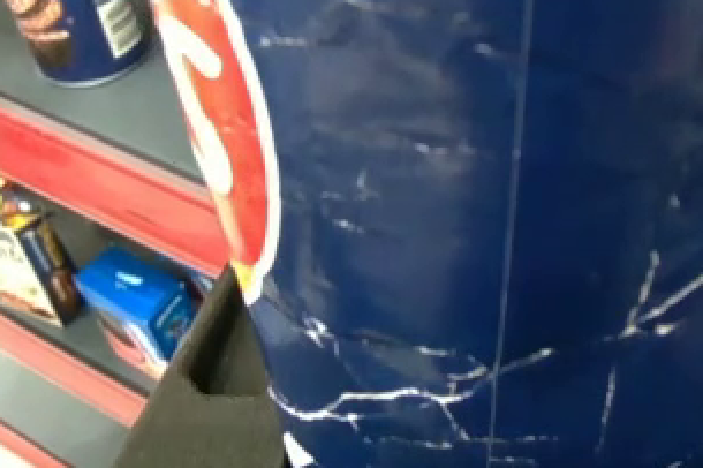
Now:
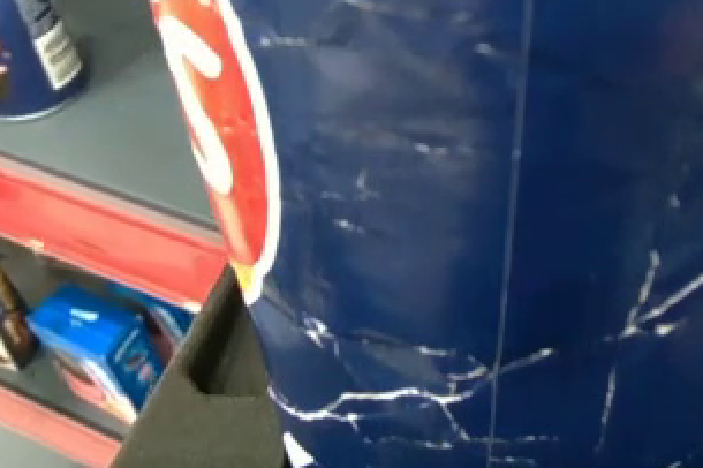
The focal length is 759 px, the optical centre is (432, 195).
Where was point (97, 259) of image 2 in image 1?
[148, 231]
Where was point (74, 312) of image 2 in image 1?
[119, 275]
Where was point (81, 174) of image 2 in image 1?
[136, 145]
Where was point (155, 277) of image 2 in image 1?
[196, 250]
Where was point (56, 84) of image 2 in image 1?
[116, 52]
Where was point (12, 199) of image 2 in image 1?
[65, 164]
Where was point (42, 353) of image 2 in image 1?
[87, 312]
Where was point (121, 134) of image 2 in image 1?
[177, 107]
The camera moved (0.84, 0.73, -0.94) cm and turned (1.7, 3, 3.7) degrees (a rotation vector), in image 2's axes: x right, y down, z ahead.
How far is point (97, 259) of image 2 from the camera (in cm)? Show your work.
Match in image 1: (148, 231)
Lens distortion: small
Without the rotation = (148, 231) rotated by (-1.7, -3, -3.7) degrees = (105, 275)
Disparity in y = 275 - 259 = 16 px
Pixels from centre = 275 - 195 = 80 px
Depth = (focal length * move down - pixels from centre * move ahead) / disparity = (759 * 0.73 - 80 * (-0.94)) / 16 = (554.07 - (-75.2)) / 16 = 629.27 / 16 = 39.3 cm
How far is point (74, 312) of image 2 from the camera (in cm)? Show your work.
Match in image 1: (119, 275)
Lens distortion: small
Without the rotation = (119, 275) rotated by (-1.7, -3, -3.7) degrees = (77, 322)
Disparity in y = 322 - 312 = 10 px
Pixels from centre = 322 - 195 = 127 px
Depth = (focal length * move down - pixels from centre * move ahead) / disparity = (759 * 0.73 - 127 * (-0.94)) / 10 = (554.07 - (-119.38)) / 10 = 673.45 / 10 = 67.3 cm
